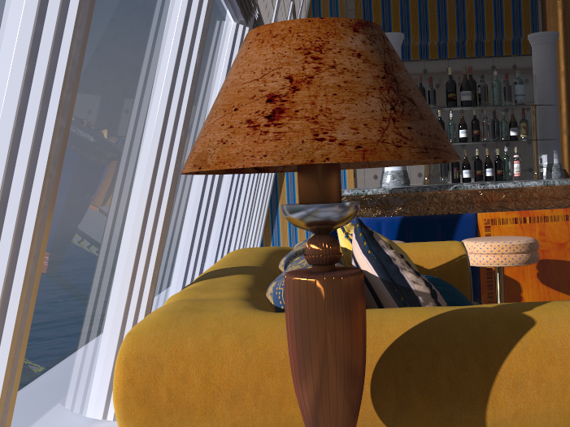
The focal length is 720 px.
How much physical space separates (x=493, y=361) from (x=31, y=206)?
1092 mm

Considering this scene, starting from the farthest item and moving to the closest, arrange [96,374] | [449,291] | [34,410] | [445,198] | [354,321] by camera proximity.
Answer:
[445,198], [96,374], [34,410], [449,291], [354,321]

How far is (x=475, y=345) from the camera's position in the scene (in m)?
1.31

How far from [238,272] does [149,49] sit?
19.7 m

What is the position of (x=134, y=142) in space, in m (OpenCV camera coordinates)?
(-4.22, -2.00, 20.30)

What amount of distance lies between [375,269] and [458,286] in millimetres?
1062

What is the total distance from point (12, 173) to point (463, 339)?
3.55 ft

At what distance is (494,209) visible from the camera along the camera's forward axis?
405 cm

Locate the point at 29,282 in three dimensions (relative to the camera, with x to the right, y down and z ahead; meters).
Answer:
(-0.61, 0.17, 1.75)

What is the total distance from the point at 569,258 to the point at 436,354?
3125 mm

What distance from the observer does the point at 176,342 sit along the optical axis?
1.35m

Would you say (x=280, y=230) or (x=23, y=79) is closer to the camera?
(x=23, y=79)

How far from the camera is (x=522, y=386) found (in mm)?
1272

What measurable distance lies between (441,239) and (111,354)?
191 cm

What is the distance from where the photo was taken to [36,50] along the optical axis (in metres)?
1.68

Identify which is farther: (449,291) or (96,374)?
(96,374)

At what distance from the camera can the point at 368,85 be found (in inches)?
39.5

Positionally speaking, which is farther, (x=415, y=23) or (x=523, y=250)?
(x=415, y=23)

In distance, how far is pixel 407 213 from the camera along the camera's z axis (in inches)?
160

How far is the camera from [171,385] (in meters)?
1.31

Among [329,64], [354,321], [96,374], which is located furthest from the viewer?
[96,374]

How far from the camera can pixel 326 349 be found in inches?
43.6

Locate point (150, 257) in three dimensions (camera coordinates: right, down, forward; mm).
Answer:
(-594, 196, 3219)
